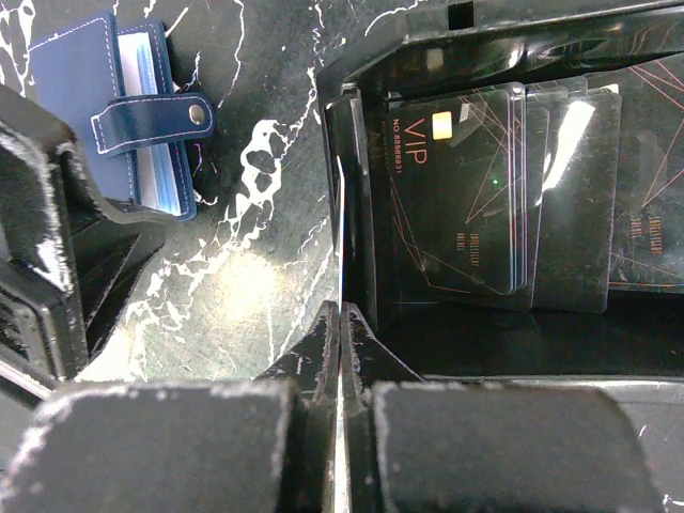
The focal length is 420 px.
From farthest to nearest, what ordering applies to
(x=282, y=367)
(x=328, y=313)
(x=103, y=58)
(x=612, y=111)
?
(x=103, y=58) → (x=612, y=111) → (x=328, y=313) → (x=282, y=367)

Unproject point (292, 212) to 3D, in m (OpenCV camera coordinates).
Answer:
(-0.028, -0.026, 0.219)

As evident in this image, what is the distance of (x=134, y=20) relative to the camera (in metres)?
0.217

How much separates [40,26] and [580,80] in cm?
27.6

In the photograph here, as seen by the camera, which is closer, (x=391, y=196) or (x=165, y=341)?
(x=391, y=196)

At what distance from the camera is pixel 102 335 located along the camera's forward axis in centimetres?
15.8

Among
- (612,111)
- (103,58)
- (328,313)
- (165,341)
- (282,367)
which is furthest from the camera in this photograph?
(165,341)

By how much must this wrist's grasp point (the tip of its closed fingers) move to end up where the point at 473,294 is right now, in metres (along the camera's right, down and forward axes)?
(0.060, -0.004, 0.041)

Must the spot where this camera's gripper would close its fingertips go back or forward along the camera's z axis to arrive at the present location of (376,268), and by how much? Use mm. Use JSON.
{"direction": "forward", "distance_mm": 18}

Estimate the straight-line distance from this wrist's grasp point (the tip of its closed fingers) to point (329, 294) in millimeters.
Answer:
75

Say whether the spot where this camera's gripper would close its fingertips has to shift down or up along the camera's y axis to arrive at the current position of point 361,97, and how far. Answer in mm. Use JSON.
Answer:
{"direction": "up", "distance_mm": 79}

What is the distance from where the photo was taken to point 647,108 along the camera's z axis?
0.156m

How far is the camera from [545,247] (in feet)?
0.571

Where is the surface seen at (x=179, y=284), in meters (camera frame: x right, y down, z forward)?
(-0.097, 0.014, 0.243)

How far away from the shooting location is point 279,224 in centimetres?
22.2

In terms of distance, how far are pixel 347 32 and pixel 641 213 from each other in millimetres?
149

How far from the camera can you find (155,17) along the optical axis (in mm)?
215

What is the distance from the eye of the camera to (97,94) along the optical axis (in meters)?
0.195

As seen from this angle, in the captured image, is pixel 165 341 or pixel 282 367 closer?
pixel 282 367

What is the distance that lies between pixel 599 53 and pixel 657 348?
0.106 meters

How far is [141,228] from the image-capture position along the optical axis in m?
0.168

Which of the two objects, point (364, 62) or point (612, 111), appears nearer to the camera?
point (364, 62)

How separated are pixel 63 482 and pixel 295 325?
0.202 meters

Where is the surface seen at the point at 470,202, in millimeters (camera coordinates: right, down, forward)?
(54, -25, 181)

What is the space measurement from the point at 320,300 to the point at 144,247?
9.0 cm

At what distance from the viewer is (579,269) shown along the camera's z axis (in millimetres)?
170

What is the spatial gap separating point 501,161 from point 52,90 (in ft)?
0.735
